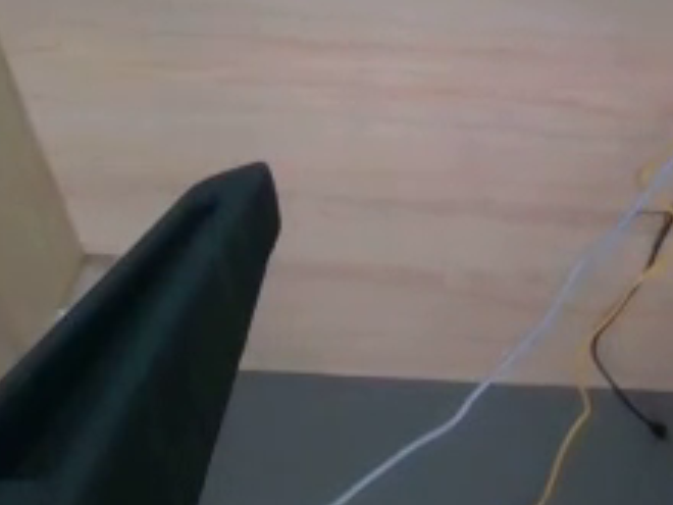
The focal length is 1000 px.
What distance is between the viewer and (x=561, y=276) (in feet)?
3.641

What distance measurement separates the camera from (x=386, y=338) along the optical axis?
1248 mm

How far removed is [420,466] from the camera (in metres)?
1.224

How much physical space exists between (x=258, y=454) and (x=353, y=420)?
11.5 centimetres

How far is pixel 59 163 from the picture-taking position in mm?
1132

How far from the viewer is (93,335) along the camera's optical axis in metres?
0.107

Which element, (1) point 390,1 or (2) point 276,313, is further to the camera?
(2) point 276,313

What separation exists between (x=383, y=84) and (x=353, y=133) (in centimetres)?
7.0

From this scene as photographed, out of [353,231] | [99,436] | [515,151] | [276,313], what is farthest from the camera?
[276,313]

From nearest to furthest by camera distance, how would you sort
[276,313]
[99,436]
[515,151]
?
[99,436]
[515,151]
[276,313]

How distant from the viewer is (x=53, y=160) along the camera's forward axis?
44.49 inches

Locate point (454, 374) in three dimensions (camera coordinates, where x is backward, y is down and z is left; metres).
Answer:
(-1.277, 0.154, -0.146)

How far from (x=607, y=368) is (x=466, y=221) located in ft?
0.959

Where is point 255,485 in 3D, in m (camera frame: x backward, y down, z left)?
(-1.248, 0.272, 0.088)

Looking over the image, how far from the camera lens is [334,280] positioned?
1.187m

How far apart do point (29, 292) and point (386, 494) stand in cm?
44.0

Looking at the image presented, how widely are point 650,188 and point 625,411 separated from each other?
13.86 inches

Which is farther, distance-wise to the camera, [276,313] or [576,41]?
[276,313]

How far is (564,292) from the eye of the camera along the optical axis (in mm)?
1130

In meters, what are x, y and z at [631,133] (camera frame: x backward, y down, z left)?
(-0.944, -0.113, -0.279)

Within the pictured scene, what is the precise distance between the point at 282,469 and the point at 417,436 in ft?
0.524

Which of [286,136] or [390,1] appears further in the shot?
[286,136]

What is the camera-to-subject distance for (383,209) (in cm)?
109.0
